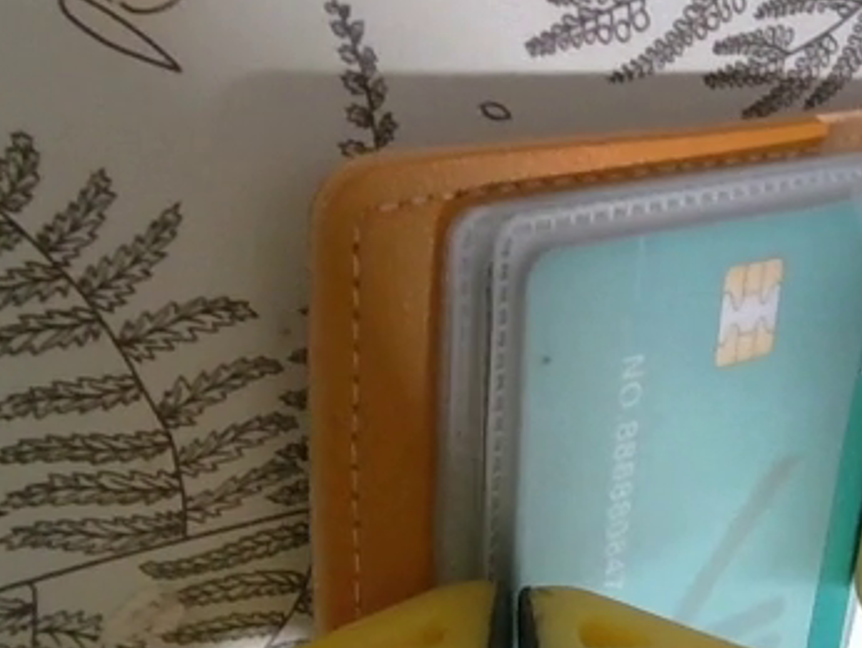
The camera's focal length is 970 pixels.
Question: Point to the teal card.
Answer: <693, 444>

